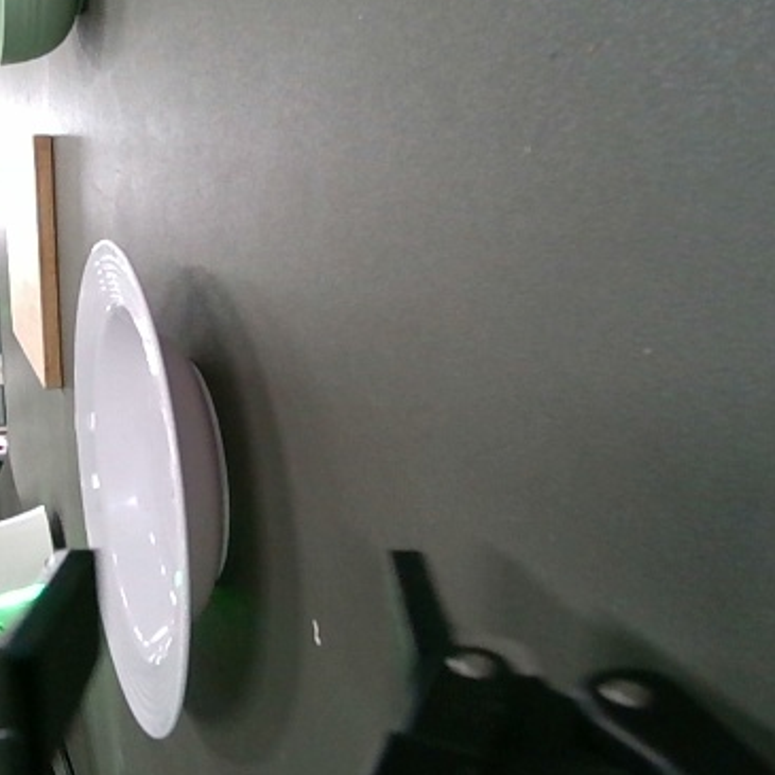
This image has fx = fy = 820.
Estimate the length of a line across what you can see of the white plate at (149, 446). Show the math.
Real size ≈ 17.1 cm
Edges: (125, 255), (181, 708)
Size in pixels = sqrt((181 - 125)^2 + (708 - 255)^2) = 456 px
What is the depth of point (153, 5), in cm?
39.9
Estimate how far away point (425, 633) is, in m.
0.124
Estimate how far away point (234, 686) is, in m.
0.344
